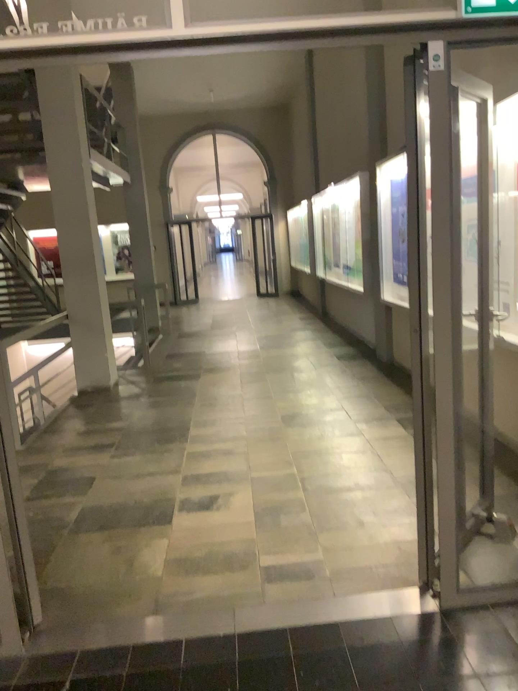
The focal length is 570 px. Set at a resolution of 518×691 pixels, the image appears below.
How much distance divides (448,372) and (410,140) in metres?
0.88

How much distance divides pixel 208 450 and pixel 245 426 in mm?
479

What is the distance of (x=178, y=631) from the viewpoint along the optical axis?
224 cm

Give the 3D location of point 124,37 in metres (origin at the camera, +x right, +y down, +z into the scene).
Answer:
(-0.43, -0.97, 1.86)

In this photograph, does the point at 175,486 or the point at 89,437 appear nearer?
the point at 175,486

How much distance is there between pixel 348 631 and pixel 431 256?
145 cm

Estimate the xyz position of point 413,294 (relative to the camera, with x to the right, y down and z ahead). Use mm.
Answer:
(605, -171, 2246)

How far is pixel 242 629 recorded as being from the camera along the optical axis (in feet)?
7.31

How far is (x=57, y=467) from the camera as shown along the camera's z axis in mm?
4066

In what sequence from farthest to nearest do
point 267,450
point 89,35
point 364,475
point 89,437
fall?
point 89,437 > point 267,450 > point 364,475 > point 89,35

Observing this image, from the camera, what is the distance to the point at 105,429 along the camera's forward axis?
4.70 meters

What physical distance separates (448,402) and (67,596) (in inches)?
72.0

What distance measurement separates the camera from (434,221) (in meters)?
2.07

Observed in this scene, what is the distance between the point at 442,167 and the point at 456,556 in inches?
58.6

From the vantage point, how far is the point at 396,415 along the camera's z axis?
4.64 m

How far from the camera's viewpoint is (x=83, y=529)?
10.4ft

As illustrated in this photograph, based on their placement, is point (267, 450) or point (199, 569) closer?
point (199, 569)

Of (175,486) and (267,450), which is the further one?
(267,450)

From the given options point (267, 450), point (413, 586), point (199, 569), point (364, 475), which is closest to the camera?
point (413, 586)

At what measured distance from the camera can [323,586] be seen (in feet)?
8.10

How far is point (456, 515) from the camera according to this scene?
225cm

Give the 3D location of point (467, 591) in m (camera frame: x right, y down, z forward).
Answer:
(0.84, 1.01, 2.30)

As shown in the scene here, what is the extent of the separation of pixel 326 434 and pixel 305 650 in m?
2.26
